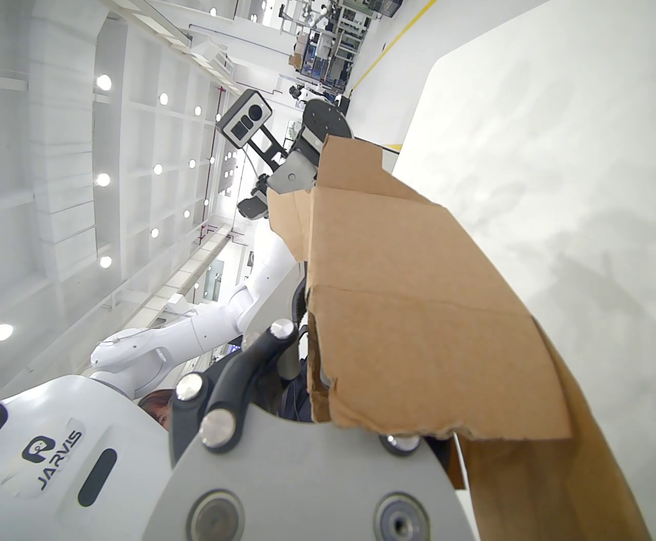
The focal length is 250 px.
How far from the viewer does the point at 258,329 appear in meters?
0.09

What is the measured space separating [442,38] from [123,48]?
4886 millimetres

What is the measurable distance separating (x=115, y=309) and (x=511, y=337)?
6.36 m

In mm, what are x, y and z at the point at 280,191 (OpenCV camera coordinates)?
(-47, -75, 291)

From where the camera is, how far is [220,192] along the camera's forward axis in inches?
272.25

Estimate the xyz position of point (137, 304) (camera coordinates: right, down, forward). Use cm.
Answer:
(-400.9, 110.8, 522.9)

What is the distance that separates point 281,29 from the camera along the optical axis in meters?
4.41

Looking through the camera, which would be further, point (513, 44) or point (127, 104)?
point (127, 104)

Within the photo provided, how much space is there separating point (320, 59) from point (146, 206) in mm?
4645

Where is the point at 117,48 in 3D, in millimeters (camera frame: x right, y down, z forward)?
(-3293, -3373, 3638)

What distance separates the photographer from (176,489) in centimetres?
4.5

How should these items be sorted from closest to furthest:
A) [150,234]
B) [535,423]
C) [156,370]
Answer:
[535,423], [156,370], [150,234]

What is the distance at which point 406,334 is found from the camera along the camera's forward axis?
0.07 m

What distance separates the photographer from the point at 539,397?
0.06 metres

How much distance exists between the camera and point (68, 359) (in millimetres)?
3820

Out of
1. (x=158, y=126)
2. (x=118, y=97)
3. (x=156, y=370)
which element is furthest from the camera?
(x=158, y=126)

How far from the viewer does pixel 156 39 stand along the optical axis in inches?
158.59

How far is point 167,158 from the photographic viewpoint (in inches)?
212.44

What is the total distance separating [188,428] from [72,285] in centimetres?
565.3

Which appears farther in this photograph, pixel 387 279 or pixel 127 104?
pixel 127 104

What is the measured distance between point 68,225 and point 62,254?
0.49 m

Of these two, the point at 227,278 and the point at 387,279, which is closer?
the point at 387,279

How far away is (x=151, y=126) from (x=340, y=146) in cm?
620.3
